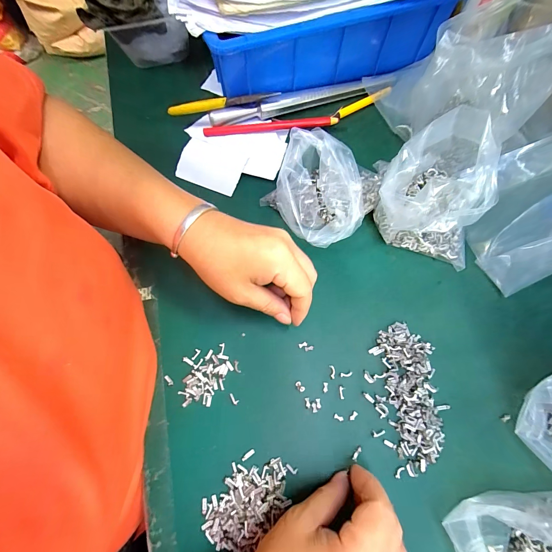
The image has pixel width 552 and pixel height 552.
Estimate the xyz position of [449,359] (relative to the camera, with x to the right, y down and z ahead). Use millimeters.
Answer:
(164, 79, 270)

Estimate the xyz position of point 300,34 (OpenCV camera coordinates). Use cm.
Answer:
(2.4, -24.3, 28.8)

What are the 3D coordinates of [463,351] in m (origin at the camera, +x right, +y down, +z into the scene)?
(0.179, 0.072, 0.273)

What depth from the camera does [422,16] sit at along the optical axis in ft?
1.035

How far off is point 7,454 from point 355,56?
18.03 inches

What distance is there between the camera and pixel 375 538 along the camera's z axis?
0.170m

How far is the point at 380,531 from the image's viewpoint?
0.173 m

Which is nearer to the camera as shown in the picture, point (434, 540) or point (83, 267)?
point (83, 267)

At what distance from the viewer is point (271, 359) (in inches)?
10.53

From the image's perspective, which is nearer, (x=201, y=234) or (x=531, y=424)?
(x=201, y=234)

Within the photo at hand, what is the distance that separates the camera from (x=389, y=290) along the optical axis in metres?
0.292

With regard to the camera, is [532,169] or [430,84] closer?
[430,84]

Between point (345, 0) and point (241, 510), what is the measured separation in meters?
0.487

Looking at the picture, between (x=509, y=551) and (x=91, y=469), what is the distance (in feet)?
1.006

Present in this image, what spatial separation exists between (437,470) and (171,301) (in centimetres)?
27.7

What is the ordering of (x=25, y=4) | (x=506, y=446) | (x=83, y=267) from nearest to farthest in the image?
(x=83, y=267), (x=506, y=446), (x=25, y=4)

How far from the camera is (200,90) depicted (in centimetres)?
37.0

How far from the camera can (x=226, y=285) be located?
21.8cm

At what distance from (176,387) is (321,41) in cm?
38.0

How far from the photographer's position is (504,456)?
0.242 m

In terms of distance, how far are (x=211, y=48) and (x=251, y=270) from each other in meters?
0.229

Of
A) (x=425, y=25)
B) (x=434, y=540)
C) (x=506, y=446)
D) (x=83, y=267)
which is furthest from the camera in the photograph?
(x=425, y=25)

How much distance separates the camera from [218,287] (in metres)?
0.223
